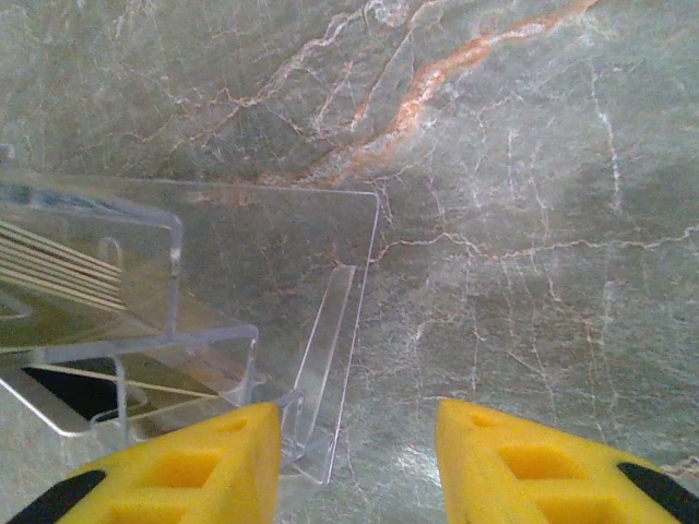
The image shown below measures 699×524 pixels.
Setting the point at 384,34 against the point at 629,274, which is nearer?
the point at 629,274

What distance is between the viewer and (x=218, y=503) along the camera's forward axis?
57 mm

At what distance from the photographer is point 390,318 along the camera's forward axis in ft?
0.42

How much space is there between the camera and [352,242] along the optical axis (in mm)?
131

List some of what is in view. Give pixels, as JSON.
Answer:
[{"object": "clear stand", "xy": [273, 251]}]

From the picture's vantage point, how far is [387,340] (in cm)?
12.8

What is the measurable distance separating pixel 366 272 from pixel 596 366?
65 mm

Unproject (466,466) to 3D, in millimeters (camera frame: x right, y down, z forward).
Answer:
(18, 34, 68)

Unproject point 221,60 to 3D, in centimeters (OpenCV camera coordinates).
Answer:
(-4.7, -7.1, 15.1)

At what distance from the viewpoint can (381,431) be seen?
0.437 ft

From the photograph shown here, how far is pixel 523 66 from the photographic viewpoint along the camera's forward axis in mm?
102

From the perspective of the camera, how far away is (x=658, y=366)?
0.309ft

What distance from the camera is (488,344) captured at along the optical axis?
113 millimetres

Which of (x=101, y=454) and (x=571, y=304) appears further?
(x=101, y=454)

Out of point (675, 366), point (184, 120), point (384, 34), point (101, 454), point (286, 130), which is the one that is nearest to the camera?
point (675, 366)

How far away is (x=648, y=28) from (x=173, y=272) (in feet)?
0.56

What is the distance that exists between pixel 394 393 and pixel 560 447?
65 millimetres
